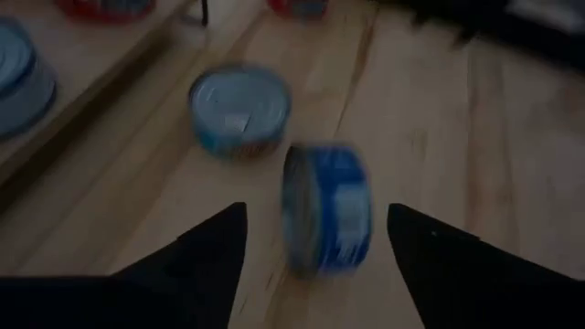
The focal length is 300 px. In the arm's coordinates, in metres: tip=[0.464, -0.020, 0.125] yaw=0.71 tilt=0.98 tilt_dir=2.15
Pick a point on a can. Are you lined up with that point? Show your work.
Can: at (329, 219)
Spot straight below the gripper: (276, 293)
Offset right in the image ≈ 0.016 m
Offset up in the image ≈ 0.020 m
Image right, in the arm's axes = (cos(yaw), sin(yaw)) = (cos(0.71), sin(0.71)) = (0.758, 0.652)
Image up, in the arm's axes = (-sin(yaw), cos(yaw)) = (-0.652, 0.758)
Move = offset right × image right + offset up × image up = 0.016 × (0.758, 0.652) + 0.020 × (-0.652, 0.758) = (-0.001, 0.026) m
Target = tip + move = (0.464, -0.020) + (-0.001, 0.026) = (0.463, 0.006) m
Length of the move = √((-0.001)² + 0.026²) = 0.026 m
Lined up (within 0.02 m)? 0.026 ≥ 0.02, so no
